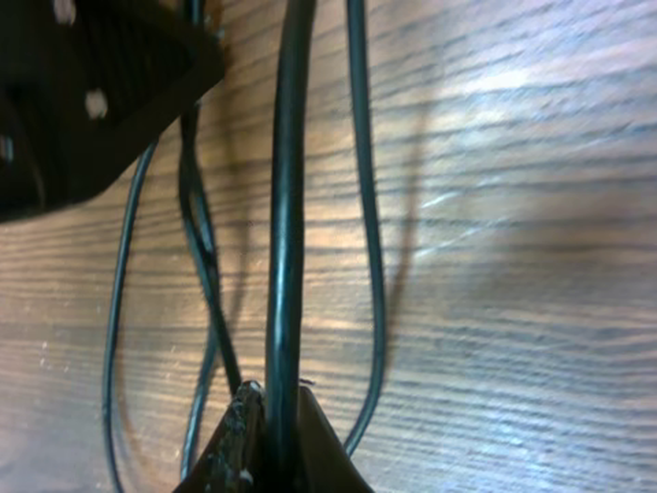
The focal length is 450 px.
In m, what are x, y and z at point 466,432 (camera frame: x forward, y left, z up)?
(0.145, -0.043, -0.059)

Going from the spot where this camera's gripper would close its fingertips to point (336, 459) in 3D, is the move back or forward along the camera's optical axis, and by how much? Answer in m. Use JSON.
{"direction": "back", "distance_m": 0.031}

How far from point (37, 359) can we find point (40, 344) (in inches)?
0.41

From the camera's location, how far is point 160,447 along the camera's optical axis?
0.662ft

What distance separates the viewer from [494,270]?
0.441 ft

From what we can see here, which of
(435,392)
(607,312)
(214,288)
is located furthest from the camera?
(214,288)

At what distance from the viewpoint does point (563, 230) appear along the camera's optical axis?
126 millimetres

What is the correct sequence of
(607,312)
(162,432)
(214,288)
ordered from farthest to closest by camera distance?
(162,432) > (214,288) > (607,312)

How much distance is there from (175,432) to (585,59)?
0.204 metres

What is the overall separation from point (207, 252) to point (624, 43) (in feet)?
0.472

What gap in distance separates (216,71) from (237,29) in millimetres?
23

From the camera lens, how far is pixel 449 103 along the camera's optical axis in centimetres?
13.2

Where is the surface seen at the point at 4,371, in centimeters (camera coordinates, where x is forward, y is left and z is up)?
(24.5, 19.2, -7.5)

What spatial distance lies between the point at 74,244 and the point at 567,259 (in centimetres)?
20.3

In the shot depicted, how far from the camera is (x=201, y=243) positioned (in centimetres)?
17.4

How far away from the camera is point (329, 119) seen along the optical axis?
0.481 ft

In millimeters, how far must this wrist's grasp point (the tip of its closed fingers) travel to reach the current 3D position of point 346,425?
75

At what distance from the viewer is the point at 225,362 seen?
0.176 meters

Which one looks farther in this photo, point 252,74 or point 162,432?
point 162,432

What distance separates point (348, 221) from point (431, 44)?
2.29 inches

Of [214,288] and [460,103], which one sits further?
[214,288]

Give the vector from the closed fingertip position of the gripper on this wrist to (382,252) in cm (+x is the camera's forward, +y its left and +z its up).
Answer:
(5.2, -2.6, 3.2)

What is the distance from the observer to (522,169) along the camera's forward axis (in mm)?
128

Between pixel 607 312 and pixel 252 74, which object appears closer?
pixel 607 312

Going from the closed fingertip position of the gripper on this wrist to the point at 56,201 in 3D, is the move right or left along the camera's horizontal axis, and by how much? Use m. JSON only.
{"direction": "left", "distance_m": 0.042}

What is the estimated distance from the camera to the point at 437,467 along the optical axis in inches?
5.93

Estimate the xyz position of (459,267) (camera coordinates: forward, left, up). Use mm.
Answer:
(138, -39, -6)
